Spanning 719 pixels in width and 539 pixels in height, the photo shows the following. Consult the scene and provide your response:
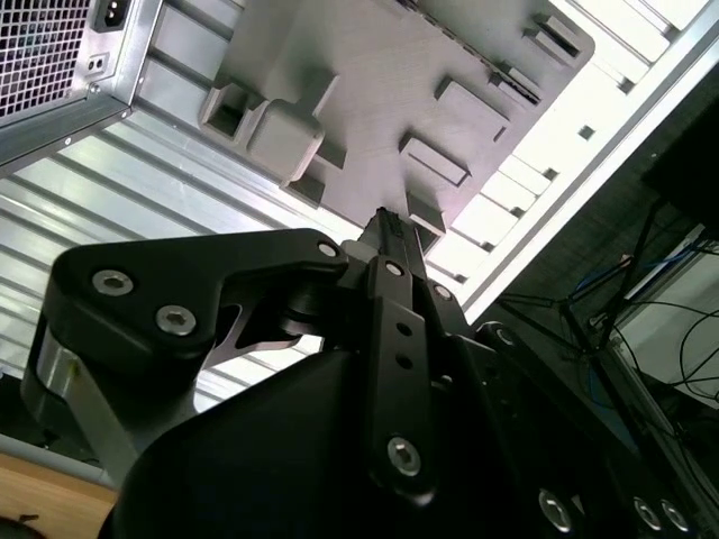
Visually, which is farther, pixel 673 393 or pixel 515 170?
pixel 673 393

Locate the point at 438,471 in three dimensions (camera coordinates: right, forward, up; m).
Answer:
(0.013, 0.070, -0.032)

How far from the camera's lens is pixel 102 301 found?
74 mm

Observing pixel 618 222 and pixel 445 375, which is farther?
pixel 618 222

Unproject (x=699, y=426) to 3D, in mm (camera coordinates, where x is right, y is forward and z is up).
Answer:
(1157, 1492, -544)

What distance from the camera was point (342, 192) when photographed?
1.202 feet

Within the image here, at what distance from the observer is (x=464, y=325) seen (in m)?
0.12

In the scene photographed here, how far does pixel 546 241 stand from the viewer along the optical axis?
0.39m

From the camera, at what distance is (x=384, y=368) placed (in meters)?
0.08

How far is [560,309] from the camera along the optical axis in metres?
1.33

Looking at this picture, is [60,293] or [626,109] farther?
[626,109]

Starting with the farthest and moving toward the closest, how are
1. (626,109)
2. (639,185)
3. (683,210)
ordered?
(639,185) > (683,210) > (626,109)

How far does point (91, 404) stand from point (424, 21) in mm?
307

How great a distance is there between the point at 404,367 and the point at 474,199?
0.31m

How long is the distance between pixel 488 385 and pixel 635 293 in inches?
48.97

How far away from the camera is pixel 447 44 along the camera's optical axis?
0.30 meters

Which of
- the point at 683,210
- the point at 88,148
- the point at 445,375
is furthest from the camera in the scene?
the point at 683,210

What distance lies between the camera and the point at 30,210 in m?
0.39

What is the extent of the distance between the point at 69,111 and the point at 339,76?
0.18 m

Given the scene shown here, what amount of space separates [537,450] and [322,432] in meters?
0.04

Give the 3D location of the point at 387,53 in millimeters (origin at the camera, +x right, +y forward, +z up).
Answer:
(20, 311, 149)

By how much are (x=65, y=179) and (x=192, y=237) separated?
0.36m

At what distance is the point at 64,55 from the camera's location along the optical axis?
0.25 m
